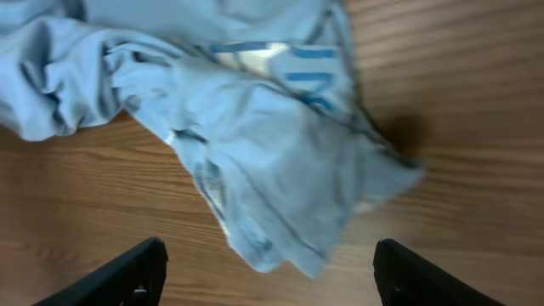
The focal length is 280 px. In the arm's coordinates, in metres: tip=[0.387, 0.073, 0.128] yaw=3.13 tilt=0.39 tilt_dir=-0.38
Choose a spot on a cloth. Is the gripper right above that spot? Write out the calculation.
Cloth: pixel (225, 71)
Spot straight below the gripper: (317, 176)
Gap right in the picture: about -0.068 m
Gap up in the picture: about 0.059 m
Picture right, in the arm's axes = (cos(yaw), sin(yaw)) = (cos(3.13), sin(3.13)) = (-1.000, 0.012)
Picture up, in the arm's axes = (-sin(yaw), cos(yaw)) = (-0.012, -1.000)
Move = gap right * picture right + gap up * picture up = -0.068 * (-1.000, 0.012) + 0.059 * (-0.012, -1.000) = (0.067, -0.060) m
New position = tip + move = (0.387, 0.073) + (0.067, -0.060) = (0.454, 0.013) m
Length of the move = sqrt(0.067^2 + (-0.060)^2) = 0.090 m
Lined up (within 0.02 m)? 0.090 >= 0.02, so no
